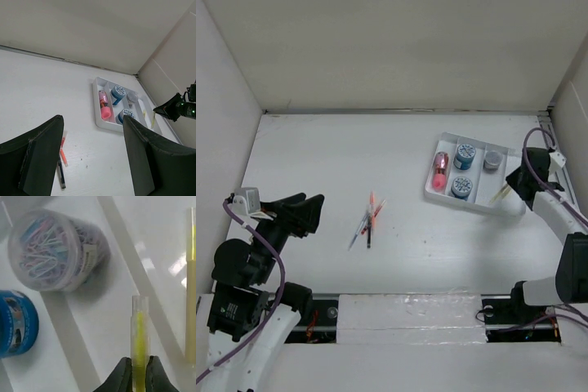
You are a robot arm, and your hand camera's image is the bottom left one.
pixel (192, 250) distance from lens: 0.224 metres
pixel (151, 355) to pixel (192, 250) straight line: 0.090 metres
deeper of pixel (129, 390) and pixel (99, 316): pixel (99, 316)
viewer distance to pixel (34, 371): 0.305 metres
more distant of pixel (75, 335) / pixel (85, 247): pixel (75, 335)
pixel (151, 355) depth: 0.242 metres
